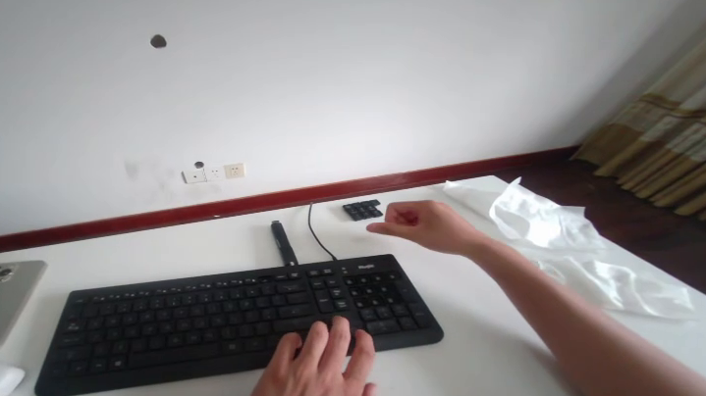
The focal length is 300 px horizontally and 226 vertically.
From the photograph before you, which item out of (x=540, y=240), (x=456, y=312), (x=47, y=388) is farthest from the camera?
(x=540, y=240)

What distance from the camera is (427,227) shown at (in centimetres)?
41.1

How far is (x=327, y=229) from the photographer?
1.566 feet

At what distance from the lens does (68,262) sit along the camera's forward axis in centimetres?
34.1

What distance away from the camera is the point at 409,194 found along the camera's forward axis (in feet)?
1.968

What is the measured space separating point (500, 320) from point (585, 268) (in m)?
0.169

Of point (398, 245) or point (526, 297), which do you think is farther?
point (398, 245)

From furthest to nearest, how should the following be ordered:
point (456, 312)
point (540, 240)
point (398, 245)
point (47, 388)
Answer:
point (540, 240), point (398, 245), point (456, 312), point (47, 388)

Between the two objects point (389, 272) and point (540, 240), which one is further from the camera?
point (540, 240)

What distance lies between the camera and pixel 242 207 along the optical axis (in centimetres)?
136.7

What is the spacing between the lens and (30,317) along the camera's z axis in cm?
27.2

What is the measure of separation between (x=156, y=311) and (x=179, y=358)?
0.245ft

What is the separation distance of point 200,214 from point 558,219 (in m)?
1.190

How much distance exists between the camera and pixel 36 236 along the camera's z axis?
3.211 feet

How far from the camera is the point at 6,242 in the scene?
95.8cm

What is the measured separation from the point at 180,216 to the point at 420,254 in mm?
1134

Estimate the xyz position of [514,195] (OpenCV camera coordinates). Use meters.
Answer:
(0.253, -0.002, 0.591)

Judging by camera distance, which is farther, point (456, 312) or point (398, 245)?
point (398, 245)

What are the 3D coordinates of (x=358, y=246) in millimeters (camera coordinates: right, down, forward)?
(7, 94, 461)

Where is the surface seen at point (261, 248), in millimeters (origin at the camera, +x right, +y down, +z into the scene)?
(-132, 97, 426)

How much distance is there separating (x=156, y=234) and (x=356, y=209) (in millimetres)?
332

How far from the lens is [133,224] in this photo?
1.087 m

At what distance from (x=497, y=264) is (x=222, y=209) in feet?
4.061
